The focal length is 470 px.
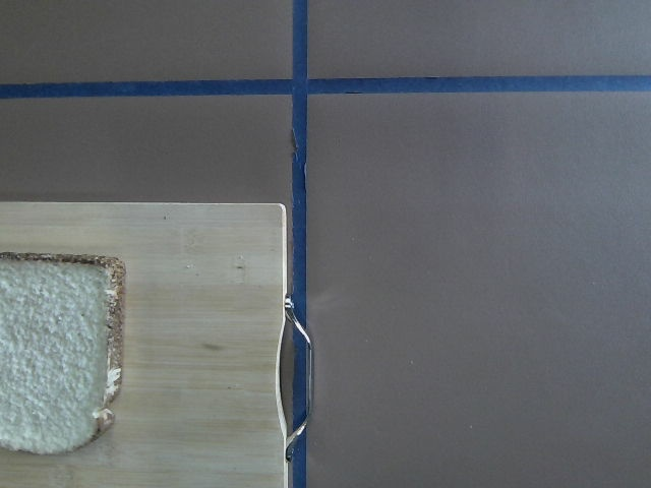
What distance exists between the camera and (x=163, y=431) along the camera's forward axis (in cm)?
33.0

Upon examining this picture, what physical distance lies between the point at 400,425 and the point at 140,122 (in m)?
0.283

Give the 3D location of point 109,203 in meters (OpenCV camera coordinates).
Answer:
(-0.151, -0.027, 0.326)

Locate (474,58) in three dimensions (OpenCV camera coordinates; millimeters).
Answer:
(100, -125, 319)

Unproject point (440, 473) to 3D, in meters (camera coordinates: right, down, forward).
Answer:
(0.081, 0.165, 0.335)

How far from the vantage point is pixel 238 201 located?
0.331 m

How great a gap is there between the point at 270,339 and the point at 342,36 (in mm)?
214

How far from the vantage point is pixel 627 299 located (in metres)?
0.323

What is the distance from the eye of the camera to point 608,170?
31.9 centimetres

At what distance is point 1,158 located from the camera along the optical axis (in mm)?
337

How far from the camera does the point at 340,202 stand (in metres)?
0.328

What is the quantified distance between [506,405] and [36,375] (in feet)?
1.089

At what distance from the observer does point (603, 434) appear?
1.078 feet

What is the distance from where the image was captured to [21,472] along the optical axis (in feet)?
1.104

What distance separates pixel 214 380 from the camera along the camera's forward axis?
32.7cm

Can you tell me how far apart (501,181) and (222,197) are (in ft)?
0.637

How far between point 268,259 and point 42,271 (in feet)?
0.513

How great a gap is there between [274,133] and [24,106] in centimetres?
18.0
